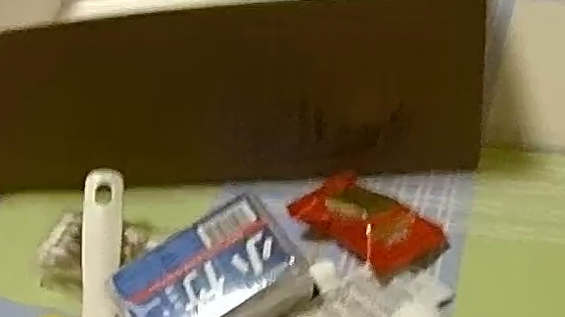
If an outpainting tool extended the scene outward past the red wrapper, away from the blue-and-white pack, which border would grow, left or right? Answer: Right.
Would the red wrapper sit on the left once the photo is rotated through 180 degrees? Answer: Yes.
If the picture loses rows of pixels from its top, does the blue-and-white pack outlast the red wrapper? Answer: Yes.
